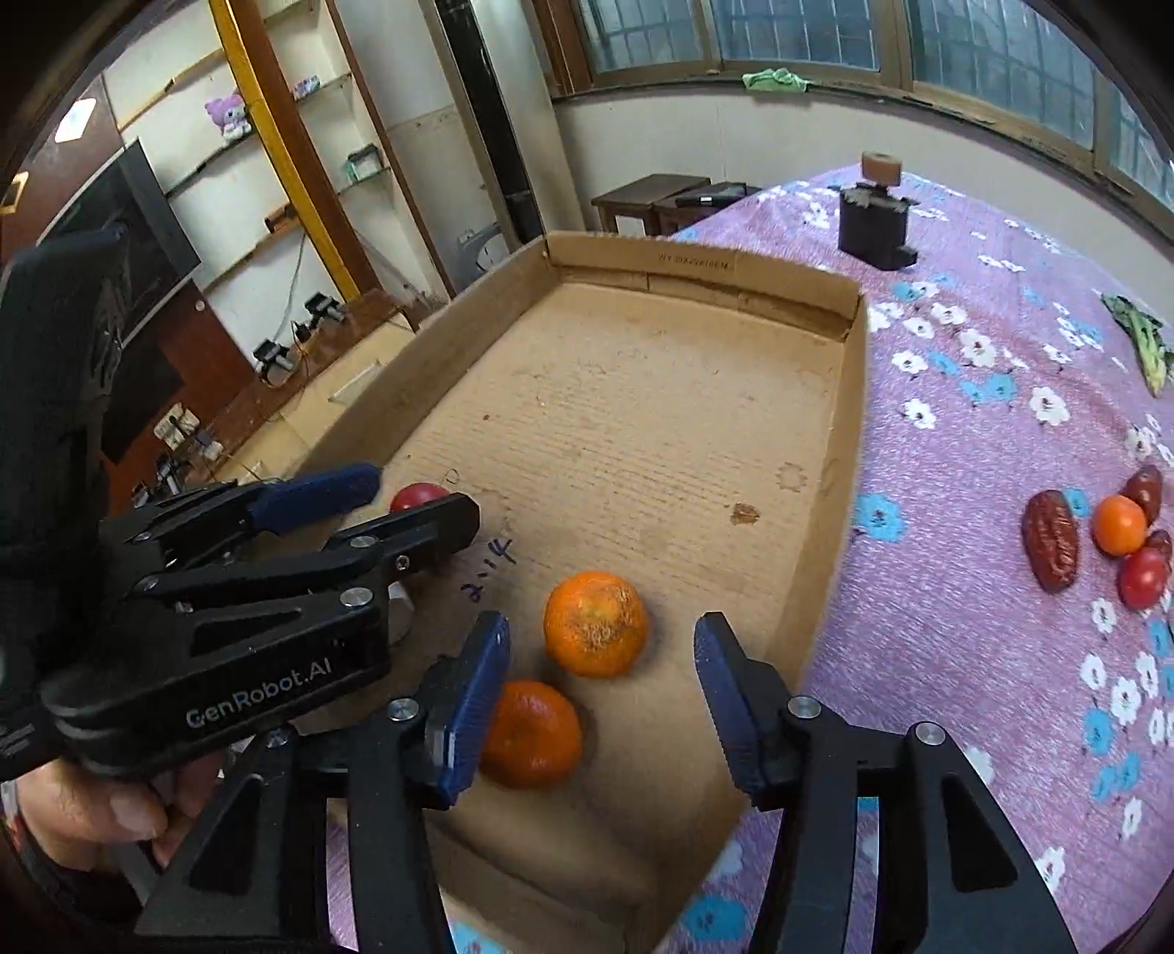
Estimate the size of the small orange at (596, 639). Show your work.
True span ≈ 3.2 cm
Edges: (596, 571), (596, 677)
Span in pixels = 677 - 571 = 106 px
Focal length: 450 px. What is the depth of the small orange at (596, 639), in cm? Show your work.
Depth = focal length * true span / span in pixels = 450 * 3.2 / 106 = 13.6 cm
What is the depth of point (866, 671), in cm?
12.6
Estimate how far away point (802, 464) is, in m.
0.177
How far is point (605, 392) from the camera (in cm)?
21.3
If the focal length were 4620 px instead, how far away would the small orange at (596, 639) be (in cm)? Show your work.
Depth = focal length * true span / span in pixels = 4620 * 3.2 / 106 = 139.5 cm
